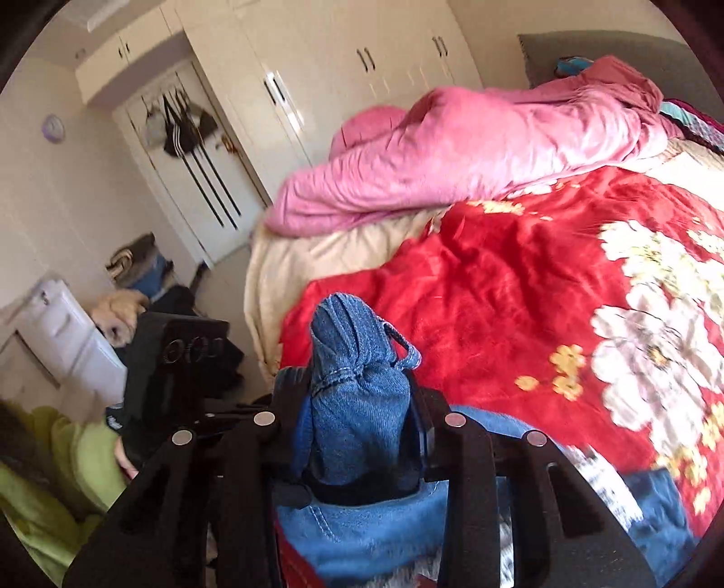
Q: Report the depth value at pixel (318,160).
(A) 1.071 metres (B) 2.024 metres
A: B
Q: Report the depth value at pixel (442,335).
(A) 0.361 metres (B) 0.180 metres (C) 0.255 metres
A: C
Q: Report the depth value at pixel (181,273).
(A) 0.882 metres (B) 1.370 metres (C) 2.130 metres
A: C
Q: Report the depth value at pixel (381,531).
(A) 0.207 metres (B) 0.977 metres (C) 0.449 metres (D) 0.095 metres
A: D
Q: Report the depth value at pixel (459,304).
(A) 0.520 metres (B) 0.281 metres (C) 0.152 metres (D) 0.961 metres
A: B
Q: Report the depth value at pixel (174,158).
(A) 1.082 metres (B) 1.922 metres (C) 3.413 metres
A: B
